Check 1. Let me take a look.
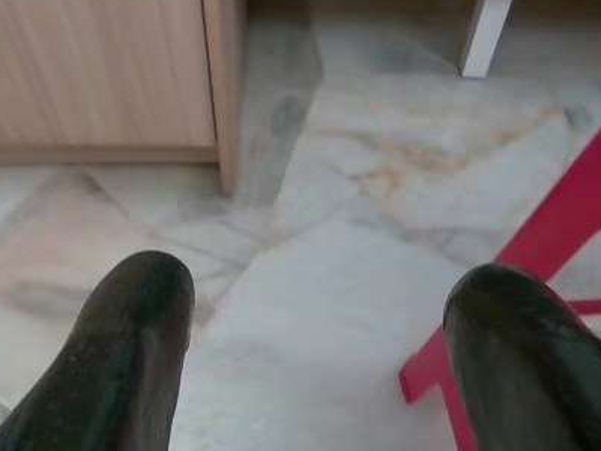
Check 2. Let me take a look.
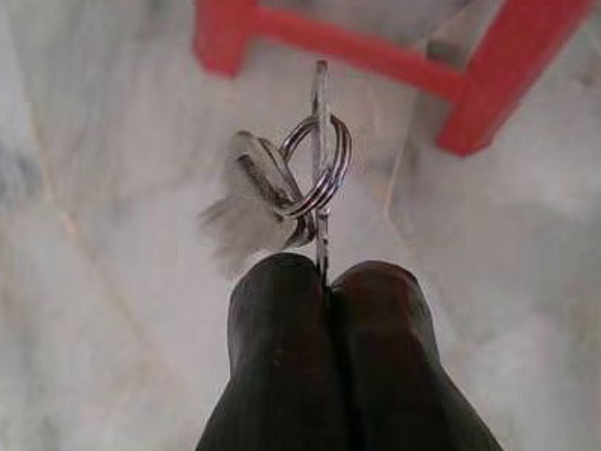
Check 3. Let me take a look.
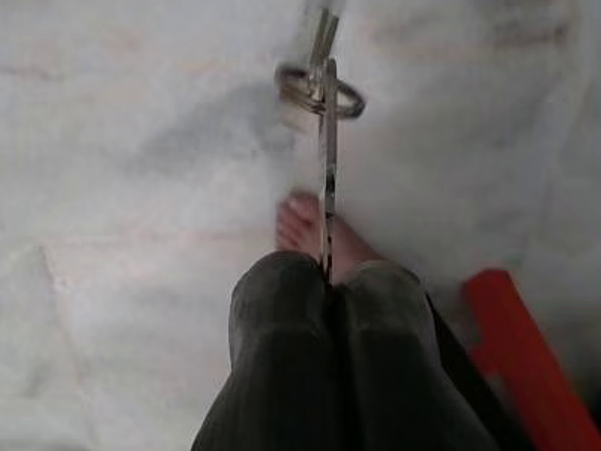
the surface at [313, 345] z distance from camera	73mm.
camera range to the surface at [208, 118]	632mm.
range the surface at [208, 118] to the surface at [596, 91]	426mm.
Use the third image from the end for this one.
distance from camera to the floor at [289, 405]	643mm.
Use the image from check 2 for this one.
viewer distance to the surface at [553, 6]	429mm.
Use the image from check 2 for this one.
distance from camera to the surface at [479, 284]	654mm.
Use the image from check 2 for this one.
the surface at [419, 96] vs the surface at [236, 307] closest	The surface at [236, 307].
